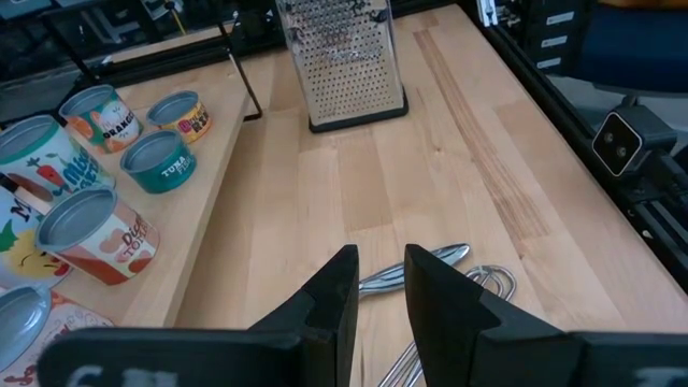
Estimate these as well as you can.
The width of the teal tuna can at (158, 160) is 6.1 cm.
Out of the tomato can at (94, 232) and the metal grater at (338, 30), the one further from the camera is the metal grater.
